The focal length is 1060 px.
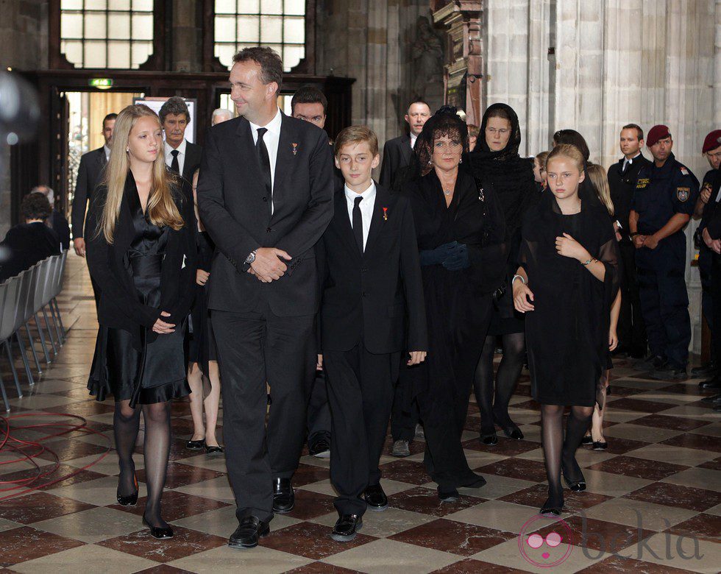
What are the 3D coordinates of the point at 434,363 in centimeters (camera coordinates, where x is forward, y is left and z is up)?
(523, -36, -38)

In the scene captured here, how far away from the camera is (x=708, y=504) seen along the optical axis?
16.4ft

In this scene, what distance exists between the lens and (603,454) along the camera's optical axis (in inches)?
237

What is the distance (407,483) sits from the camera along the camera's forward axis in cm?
539

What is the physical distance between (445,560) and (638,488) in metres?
1.53

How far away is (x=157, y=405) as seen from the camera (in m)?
4.60

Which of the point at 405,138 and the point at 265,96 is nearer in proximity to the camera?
the point at 265,96

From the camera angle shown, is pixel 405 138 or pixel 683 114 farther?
pixel 683 114

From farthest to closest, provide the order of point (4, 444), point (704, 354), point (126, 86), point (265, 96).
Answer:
1. point (126, 86)
2. point (704, 354)
3. point (4, 444)
4. point (265, 96)

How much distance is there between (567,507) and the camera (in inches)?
195

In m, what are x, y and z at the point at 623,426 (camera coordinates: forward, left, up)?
(6.81, -1.69, -0.89)

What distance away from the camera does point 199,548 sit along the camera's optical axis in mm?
4348

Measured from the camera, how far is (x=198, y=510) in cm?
490

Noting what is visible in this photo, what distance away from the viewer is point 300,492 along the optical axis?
5.21 m

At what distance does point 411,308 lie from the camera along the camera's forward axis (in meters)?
4.80

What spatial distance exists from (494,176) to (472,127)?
2.80 metres

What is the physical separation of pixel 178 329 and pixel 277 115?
1033 mm

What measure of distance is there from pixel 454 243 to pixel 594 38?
205 inches

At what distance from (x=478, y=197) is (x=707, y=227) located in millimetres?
3464

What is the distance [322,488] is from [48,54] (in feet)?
55.9

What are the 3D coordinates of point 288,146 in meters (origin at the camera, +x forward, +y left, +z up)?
(4.56, 0.31, 0.61)

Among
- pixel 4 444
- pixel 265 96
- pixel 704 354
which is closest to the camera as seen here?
pixel 265 96
